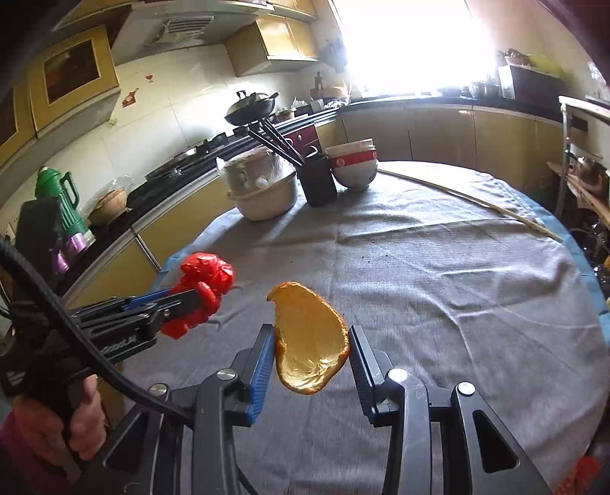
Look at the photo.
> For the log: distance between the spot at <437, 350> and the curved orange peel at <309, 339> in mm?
The real-world distance between the spot at <437, 350> and the curved orange peel at <309, 339> is approximately 157 millimetres.
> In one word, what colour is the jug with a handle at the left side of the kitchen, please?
Green
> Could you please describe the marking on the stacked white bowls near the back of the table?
There is a red band around the upper bowl.
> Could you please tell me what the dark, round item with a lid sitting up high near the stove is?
A wok or pan
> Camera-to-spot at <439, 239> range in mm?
The camera is separated from the spot at <439, 239> by 315 millimetres.
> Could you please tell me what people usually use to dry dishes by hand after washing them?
A tea towel
